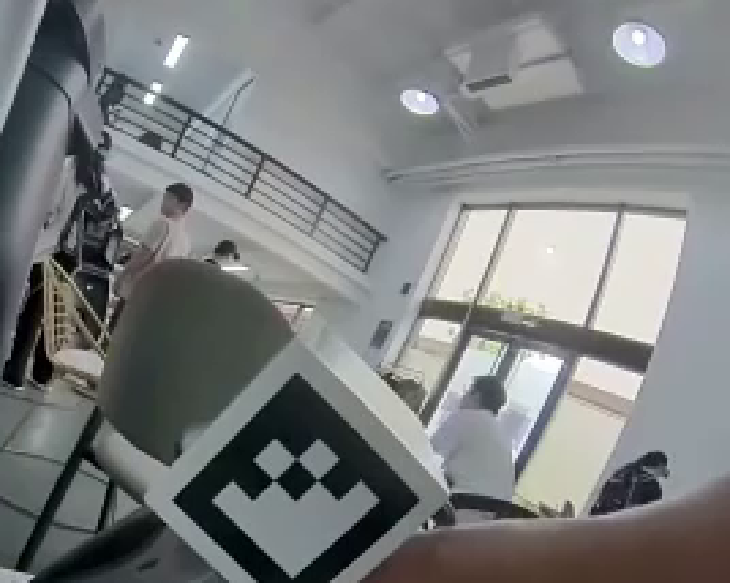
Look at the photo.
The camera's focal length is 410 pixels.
How much distance separates the camera from point [472, 235]? Reply in plain English. Answer: The camera depth at point [472, 235] is 6.63 m.
Of point [521, 222] and point [183, 69], which lies nearer to the camera? Reply in plain English. Answer: Of point [183, 69] and point [521, 222], the one nearer the lens is point [183, 69].
what depth is point [281, 292] at
Reply in plain English. Answer: Measured from the camera, point [281, 292] is 6.66 m away.
Is it point [129, 85] or point [64, 336] that's farther from the camera? Reply in plain English. Answer: Comparing how far point [129, 85] and point [64, 336] are from the camera, the farther is point [129, 85].
Estimate how far from the lens point [230, 516] is. Reply in plain English. Answer: From where the picture was taken, point [230, 516] is about 0.10 m away.
If I drew a straight line from point [472, 235] to point [281, 292], how long would it be? Reply in plain English. Answer: The distance separating point [472, 235] and point [281, 292] is roughly 2.91 m.
